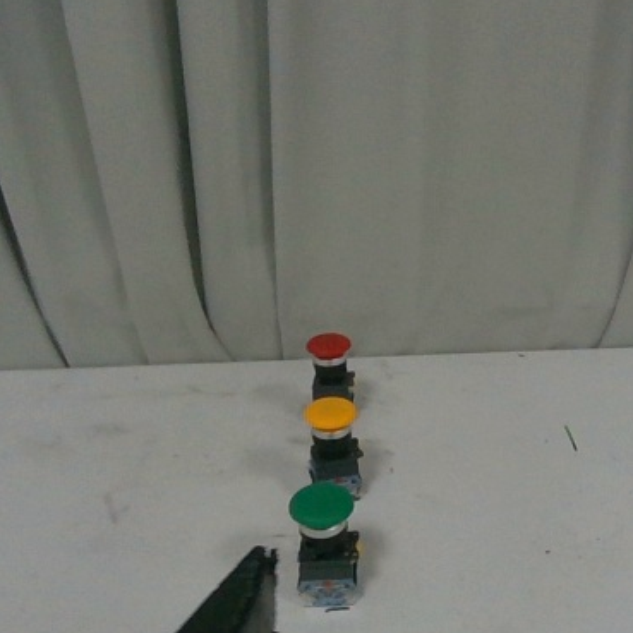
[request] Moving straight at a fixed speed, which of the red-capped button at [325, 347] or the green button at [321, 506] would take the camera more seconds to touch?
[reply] The red-capped button
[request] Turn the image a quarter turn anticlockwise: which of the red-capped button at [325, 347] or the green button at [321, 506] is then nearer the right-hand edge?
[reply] The green button
